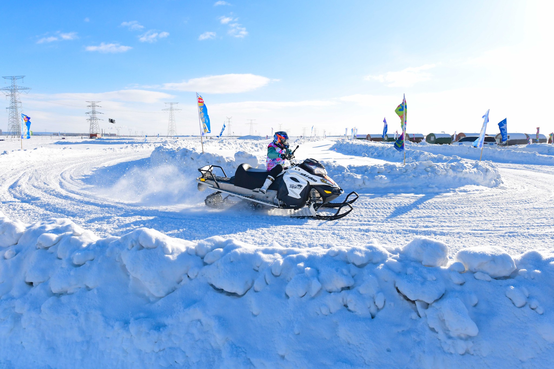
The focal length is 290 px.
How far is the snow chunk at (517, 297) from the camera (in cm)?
228.3
